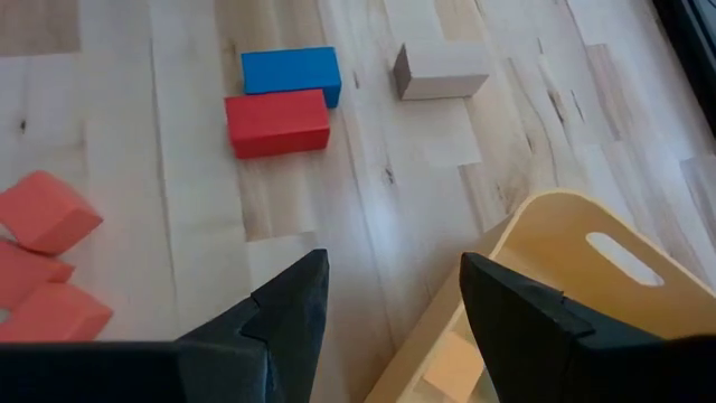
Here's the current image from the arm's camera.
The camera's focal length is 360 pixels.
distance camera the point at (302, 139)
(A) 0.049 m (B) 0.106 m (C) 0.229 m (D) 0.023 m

C

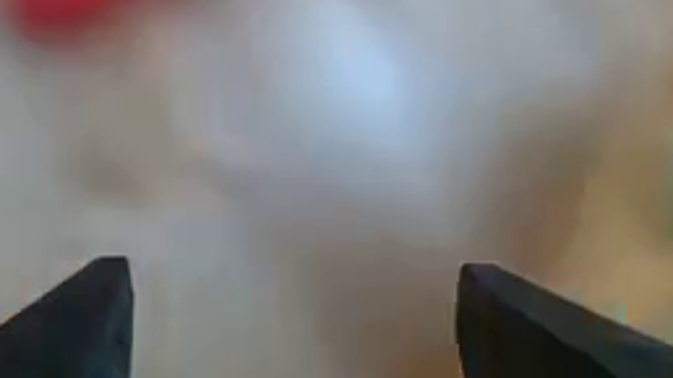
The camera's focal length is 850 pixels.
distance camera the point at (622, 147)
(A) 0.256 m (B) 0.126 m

A

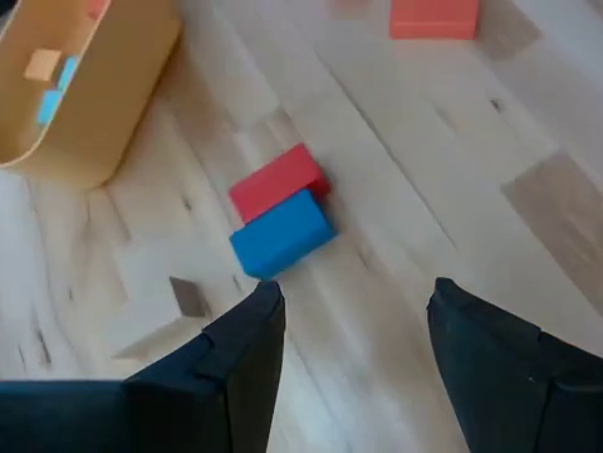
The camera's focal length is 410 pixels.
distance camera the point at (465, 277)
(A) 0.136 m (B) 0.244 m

B

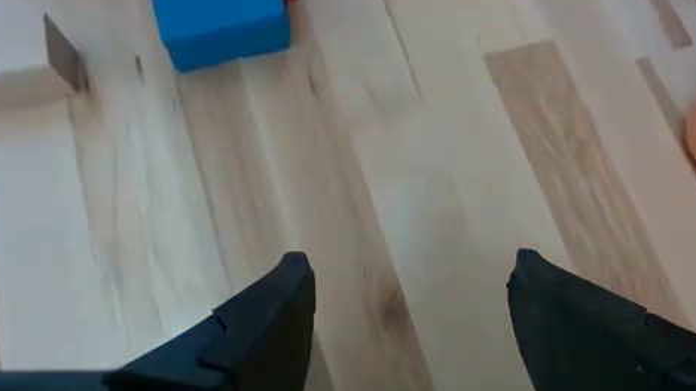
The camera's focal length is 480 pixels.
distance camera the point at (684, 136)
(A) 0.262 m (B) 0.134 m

A

